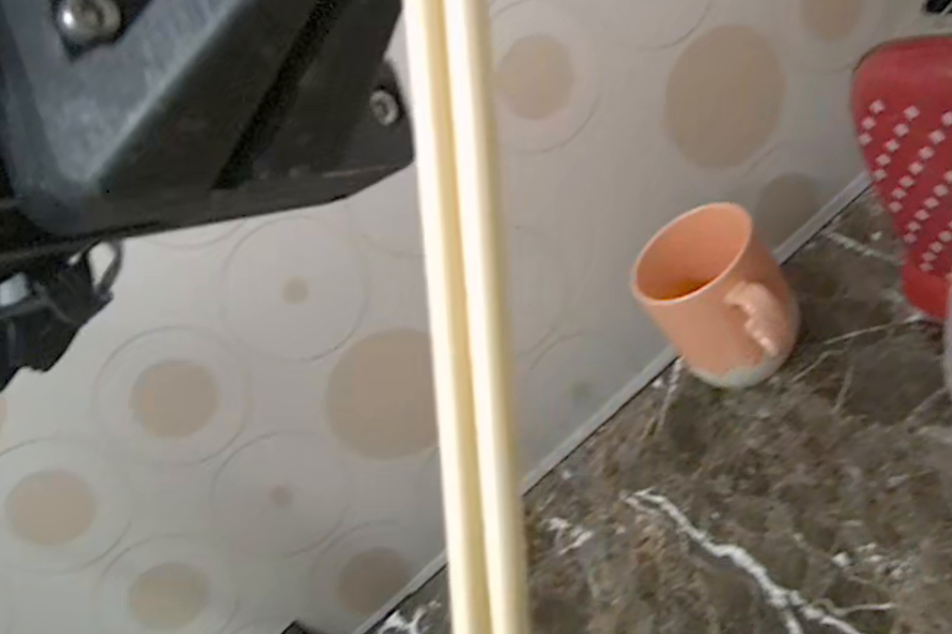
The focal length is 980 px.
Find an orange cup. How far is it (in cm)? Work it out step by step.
Location: (707, 291)
Endpoints: (673, 220), (763, 378)
Size in pixels = √((763 - 673)² + (378 - 220)²) = 182 px
Physical size ≈ 11.8 cm
Depth = focal length × physical size / size in pixels = 980 × 11.8 / 182 = 63.5 cm
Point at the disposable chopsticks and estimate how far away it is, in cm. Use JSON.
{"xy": [473, 329], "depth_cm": 11.5}
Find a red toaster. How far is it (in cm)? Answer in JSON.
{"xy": [911, 148], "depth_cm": 51.7}
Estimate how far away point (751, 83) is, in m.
0.769
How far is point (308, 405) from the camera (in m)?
0.737
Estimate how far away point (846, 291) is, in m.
0.686
